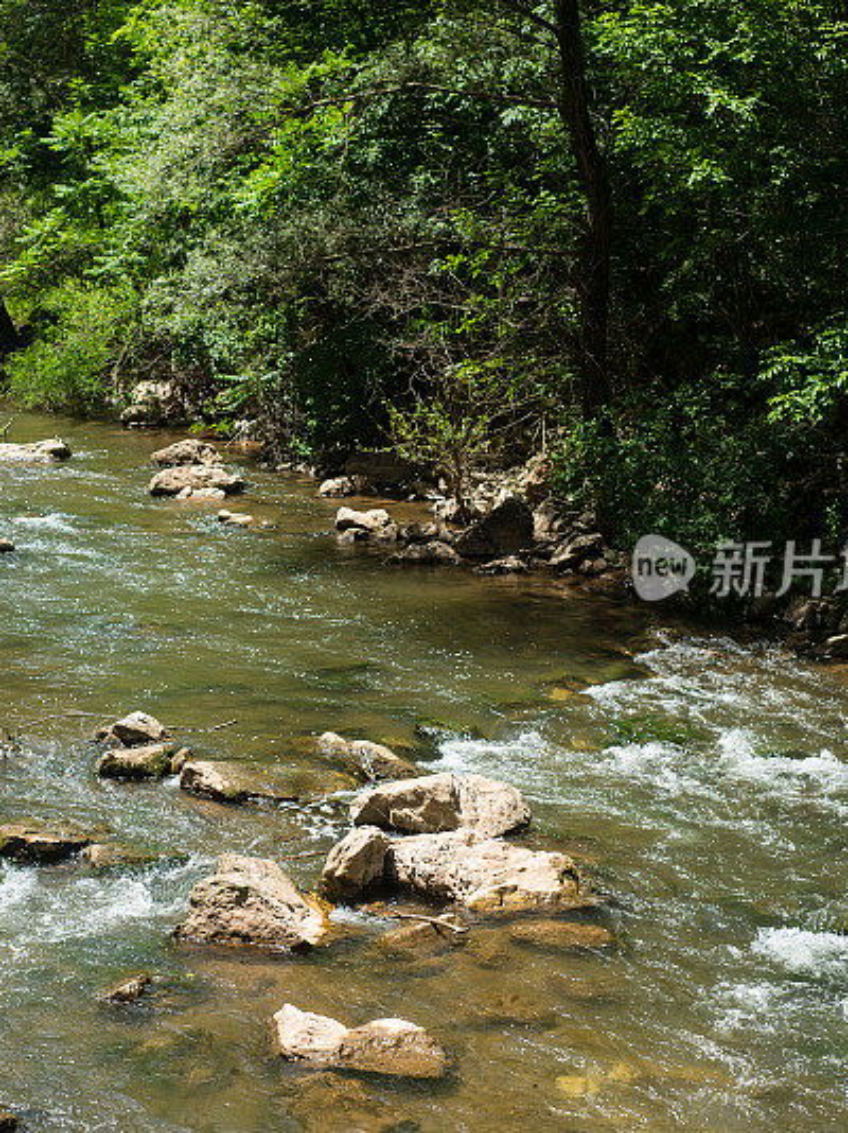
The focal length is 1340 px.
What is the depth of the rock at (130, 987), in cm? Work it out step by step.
Opposite edges: (104, 1001), (153, 979)
Real span ≈ 28.9 cm
Span in pixels = √((153 − 104)² + (1001 − 979)²) = 54 px
Depth = focal length × real span / span in pixels = 1340 × 28.9 / 54 = 717.1 cm
